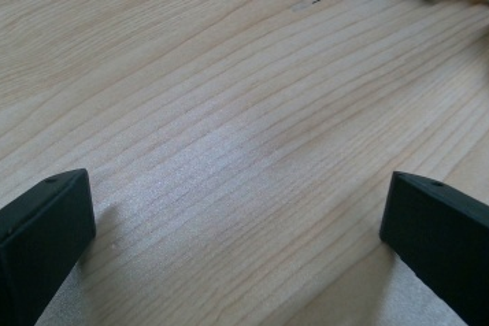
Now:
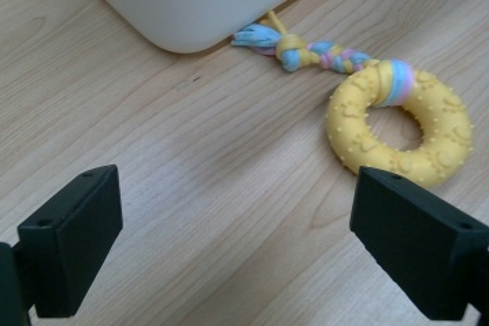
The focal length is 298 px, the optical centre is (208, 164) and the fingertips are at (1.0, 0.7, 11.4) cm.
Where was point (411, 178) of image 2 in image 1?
out of view
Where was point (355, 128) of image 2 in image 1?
out of view
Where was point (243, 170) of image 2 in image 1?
[389, 103]
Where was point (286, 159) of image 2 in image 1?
[448, 94]
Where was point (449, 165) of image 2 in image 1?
out of view
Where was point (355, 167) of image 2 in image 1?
out of view
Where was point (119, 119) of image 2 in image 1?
[223, 35]
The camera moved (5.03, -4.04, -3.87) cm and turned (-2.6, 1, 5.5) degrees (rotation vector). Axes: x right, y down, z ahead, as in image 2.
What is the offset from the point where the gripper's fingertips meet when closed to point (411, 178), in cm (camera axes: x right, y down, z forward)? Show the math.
Match in image 1: out of view, so can't triangulate
Depth ≈ 13.8 cm
Right of the camera = (x - centre x) · depth / focal length = (411 - 208) · 13.8 / 298 = 9.4 cm
Down from the camera = (y - centre y) · depth / focal length = (178 - 164) · 13.8 / 298 = 0.6 cm
Offset = (right, down, depth) - fingertips = (9.4, 0.6, 13.8) - (1.0, 0.7, 11.4) = (8.4, -0.1, 2.4) cm
Between the fingers? no
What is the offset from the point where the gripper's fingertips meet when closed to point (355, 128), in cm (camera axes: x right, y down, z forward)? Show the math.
Match in image 1: out of view, so can't triangulate
Depth ≈ 14.3 cm
Right of the camera = (x - centre x) · depth / focal length = (355 - 208) · 14.3 / 298 = 7.1 cm
Down from the camera = (y - centre y) · depth / focal length = (128 - 164) · 14.3 / 298 = -1.7 cm
Offset = (right, down, depth) - fingertips = (7.1, -1.7, 14.3) - (1.0, 0.7, 11.4) = (6.1, -2.4, 2.9) cm
Between the fingers? no
